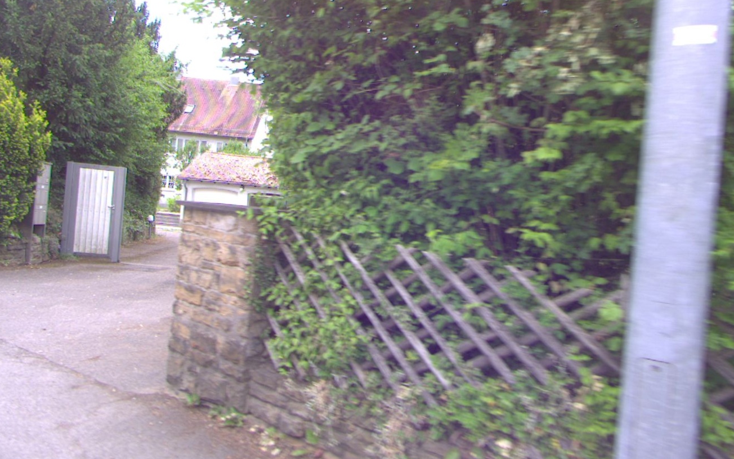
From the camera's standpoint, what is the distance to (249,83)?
12.7ft

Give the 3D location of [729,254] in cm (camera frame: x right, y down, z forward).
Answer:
(134, 9, 197)

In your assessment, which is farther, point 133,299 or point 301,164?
point 133,299

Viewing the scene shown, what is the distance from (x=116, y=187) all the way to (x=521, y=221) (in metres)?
9.80

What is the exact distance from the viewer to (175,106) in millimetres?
17562

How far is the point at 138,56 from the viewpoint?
1354 cm

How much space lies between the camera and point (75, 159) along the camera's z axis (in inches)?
499

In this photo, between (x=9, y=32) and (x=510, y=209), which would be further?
(x=9, y=32)

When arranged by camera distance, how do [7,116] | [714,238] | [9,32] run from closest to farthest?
[714,238], [7,116], [9,32]

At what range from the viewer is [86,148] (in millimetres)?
12756

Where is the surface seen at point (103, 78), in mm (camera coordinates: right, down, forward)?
(-5331, -2975, 11726)

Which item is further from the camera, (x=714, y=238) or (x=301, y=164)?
(x=301, y=164)

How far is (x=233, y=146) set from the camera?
129 ft

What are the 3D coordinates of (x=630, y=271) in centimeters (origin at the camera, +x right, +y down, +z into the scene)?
(152, 23, 309)

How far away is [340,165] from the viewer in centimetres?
343

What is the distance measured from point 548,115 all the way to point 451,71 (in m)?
0.71

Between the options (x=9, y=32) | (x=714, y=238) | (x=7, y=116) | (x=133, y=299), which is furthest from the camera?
(x=9, y=32)

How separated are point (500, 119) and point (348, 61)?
3.32ft

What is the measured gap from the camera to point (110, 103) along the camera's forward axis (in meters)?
13.1

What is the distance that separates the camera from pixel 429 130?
314 cm

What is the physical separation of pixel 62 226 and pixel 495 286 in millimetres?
10583

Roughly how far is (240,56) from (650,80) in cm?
259

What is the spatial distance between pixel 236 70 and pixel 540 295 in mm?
2639
